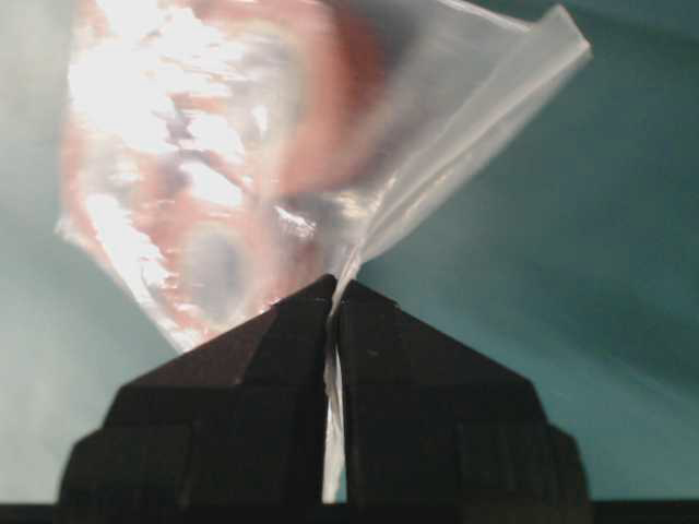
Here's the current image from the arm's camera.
Roughly how far is pixel [473, 80] from pixel [676, 442] in the actual scene in cm? 10.1
Roughly how far is pixel [477, 269] from pixel [585, 293] in the actual scene in cm? 2.9
Roughly how far is pixel [582, 268] from pixel [34, 151] in the actual scene in cm? 24.7
How far from the camera would you say pixel [477, 269] is in cm? 18.3
By how much does the camera's distance to pixel [34, 151] exceed its distance to pixel [585, 293] in cm? 14.6
Pixel [676, 442] is how far from the camera in cm? 15.8
Find the distance between pixel [473, 80] and the camera. [cm] 18.6
